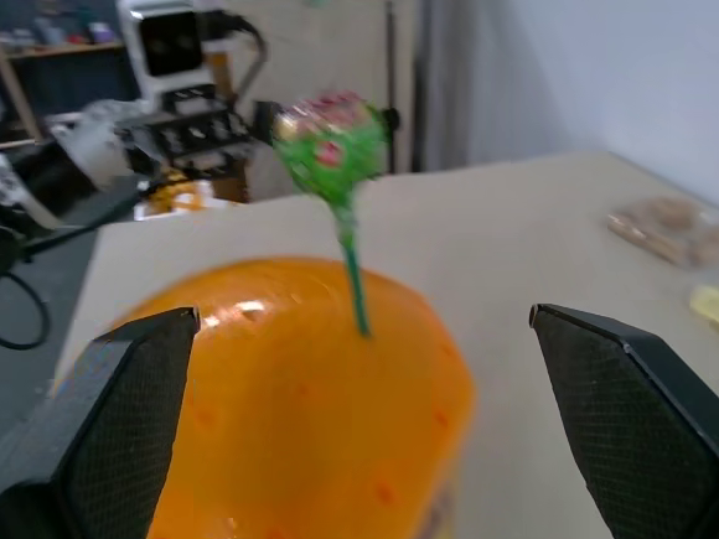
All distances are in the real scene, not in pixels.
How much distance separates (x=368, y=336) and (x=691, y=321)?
0.392 meters

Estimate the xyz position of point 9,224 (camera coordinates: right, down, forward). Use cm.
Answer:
(-26.0, -3.3, 35.2)

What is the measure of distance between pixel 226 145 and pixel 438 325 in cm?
20.7

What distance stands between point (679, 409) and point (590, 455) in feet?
0.073

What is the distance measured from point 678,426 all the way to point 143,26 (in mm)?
321

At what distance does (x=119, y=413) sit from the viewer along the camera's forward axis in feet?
0.215

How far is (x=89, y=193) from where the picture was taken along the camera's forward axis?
1.231 ft

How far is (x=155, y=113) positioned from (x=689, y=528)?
0.323 metres

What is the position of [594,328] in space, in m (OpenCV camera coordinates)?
(0.039, 0.010, 0.082)

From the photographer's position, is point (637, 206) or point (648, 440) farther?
point (637, 206)

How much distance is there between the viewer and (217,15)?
315mm

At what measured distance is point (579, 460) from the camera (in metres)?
0.086

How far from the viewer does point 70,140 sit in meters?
0.359

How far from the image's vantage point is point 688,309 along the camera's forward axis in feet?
1.489

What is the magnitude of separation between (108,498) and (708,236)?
64.2cm

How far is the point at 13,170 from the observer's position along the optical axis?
34.9 centimetres

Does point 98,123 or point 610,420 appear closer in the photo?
point 610,420

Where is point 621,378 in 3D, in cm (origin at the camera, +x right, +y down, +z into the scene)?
(3.9, 1.6, 7.4)

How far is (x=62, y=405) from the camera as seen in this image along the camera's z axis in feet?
0.208

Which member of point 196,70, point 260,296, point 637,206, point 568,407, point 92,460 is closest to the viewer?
point 92,460

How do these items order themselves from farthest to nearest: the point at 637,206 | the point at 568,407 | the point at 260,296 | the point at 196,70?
the point at 637,206, the point at 196,70, the point at 260,296, the point at 568,407

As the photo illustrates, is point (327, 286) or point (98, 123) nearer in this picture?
point (327, 286)

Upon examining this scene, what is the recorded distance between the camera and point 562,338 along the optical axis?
3.69 inches
